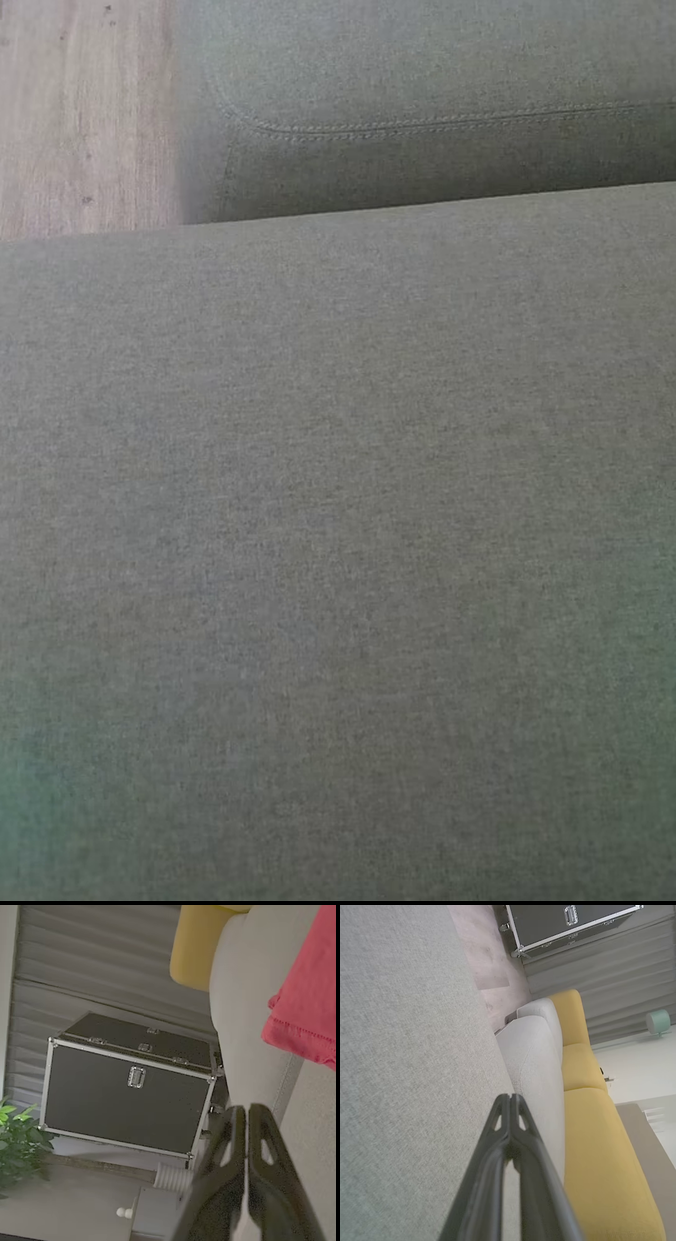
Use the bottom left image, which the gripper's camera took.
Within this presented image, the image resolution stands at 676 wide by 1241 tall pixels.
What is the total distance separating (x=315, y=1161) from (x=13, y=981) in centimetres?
392.4

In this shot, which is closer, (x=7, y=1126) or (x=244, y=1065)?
(x=244, y=1065)

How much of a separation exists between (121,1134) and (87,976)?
5.198ft

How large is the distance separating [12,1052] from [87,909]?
5.128 feet

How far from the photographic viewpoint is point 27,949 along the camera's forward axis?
3704 mm

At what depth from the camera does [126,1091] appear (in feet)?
9.346

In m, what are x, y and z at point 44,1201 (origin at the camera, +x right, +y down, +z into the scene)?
(-1.026, 1.089, 3.411)

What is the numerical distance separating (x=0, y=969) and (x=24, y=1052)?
79.3cm

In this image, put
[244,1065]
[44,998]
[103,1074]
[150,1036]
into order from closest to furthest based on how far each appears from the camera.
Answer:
[244,1065] < [103,1074] < [150,1036] < [44,998]

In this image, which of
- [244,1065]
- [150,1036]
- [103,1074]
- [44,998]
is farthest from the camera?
[44,998]

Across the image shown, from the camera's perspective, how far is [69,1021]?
387.1 centimetres

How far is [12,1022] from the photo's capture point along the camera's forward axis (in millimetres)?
3954

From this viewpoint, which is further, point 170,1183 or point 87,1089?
point 170,1183

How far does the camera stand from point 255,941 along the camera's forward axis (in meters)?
1.035

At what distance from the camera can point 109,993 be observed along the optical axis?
12.289 ft

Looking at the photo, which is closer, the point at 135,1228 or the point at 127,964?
the point at 135,1228

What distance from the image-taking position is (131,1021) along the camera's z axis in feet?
12.075

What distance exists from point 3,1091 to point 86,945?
1709 millimetres

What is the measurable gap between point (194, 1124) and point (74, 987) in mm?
1793

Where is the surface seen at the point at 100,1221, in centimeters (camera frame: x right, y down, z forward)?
(-55.4, 124.3, 328.7)

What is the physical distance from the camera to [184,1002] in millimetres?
3689

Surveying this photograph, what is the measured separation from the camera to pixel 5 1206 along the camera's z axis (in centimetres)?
330.2

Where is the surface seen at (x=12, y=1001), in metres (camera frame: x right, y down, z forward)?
(-1.416, -0.658, 3.871)
